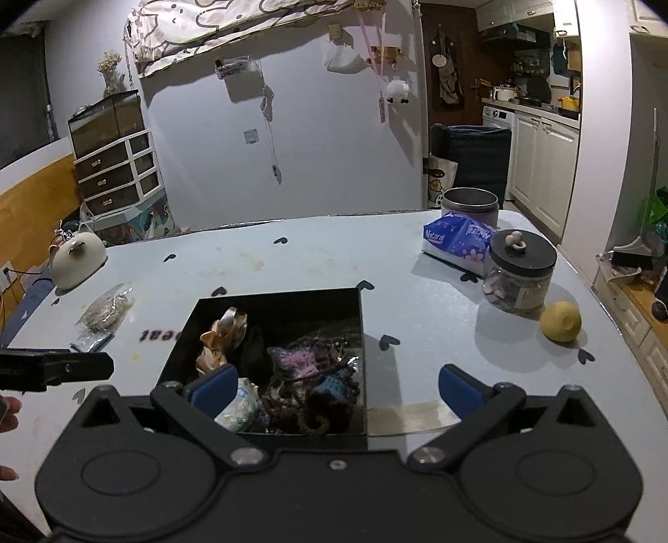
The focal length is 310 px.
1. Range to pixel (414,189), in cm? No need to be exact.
Around 124 cm.
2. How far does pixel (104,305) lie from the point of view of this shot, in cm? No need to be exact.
Around 44 cm.
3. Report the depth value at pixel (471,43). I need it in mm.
Around 2251 mm.
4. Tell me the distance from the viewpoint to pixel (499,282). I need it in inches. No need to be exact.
Around 15 in.
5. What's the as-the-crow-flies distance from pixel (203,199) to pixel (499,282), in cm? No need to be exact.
Around 131 cm.
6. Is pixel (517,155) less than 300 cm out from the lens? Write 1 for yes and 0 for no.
1
